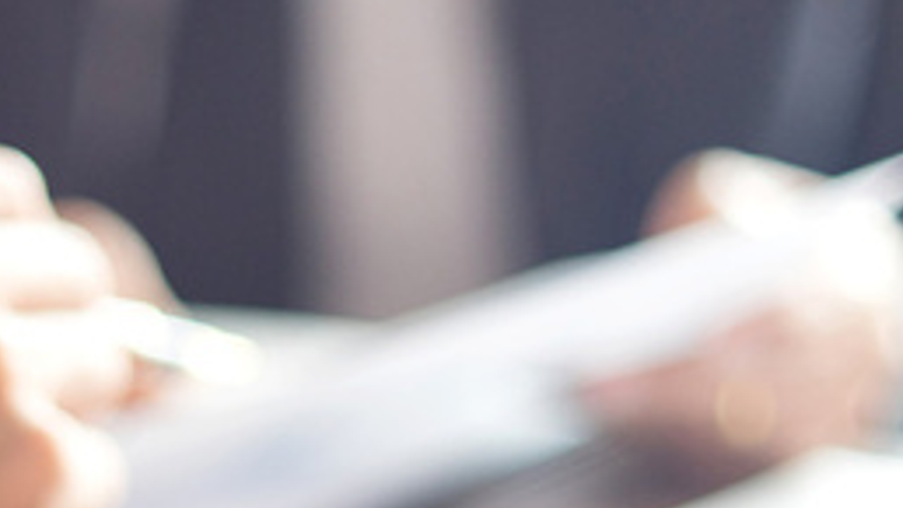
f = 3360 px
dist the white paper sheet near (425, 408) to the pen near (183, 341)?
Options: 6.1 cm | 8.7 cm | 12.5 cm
8.7 cm
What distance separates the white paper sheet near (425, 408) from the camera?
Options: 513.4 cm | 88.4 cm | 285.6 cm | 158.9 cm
88.4 cm
